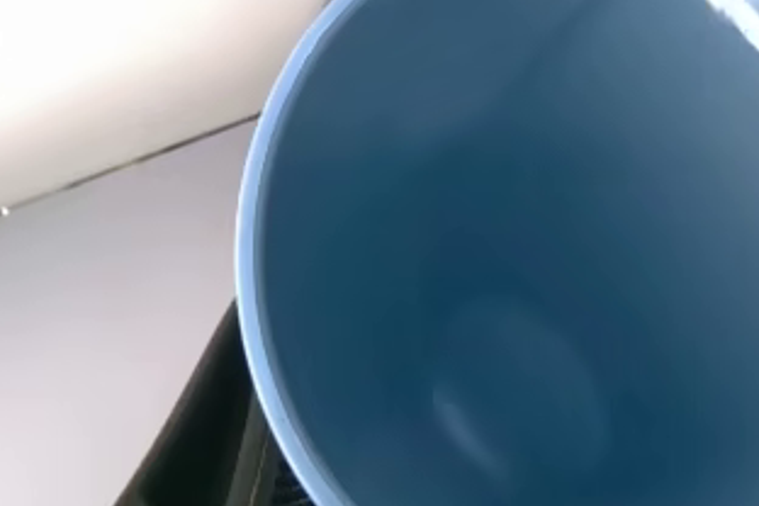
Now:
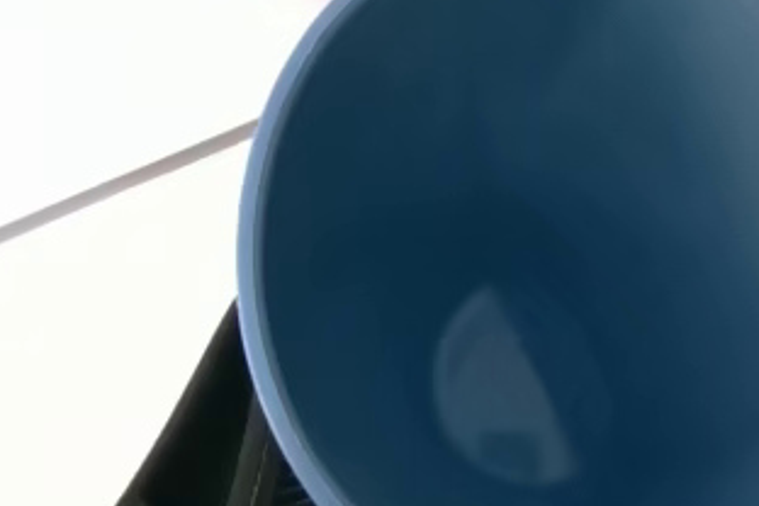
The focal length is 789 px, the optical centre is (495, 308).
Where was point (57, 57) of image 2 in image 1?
out of view
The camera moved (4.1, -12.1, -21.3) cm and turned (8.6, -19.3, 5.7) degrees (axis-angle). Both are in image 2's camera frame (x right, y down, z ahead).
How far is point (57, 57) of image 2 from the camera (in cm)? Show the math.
Match in image 1: out of view, so can't triangulate
Estimated depth ≈ 46.1 cm
